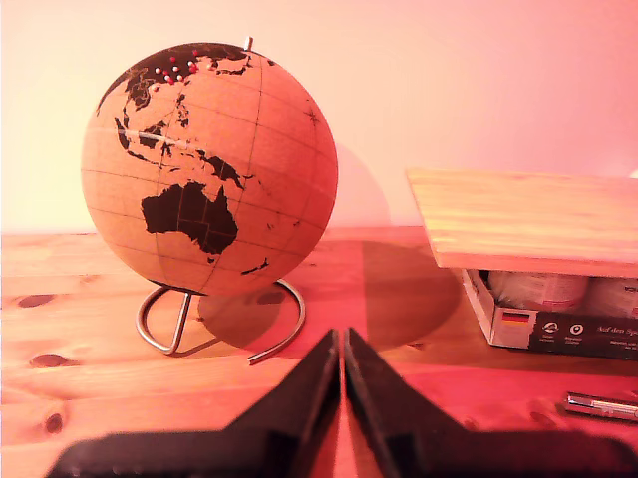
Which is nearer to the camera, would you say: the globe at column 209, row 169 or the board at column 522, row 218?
Closer: the globe
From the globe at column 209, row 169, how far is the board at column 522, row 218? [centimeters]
Looks like 33.0 cm.
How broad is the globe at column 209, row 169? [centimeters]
Looks like 21.9 cm.
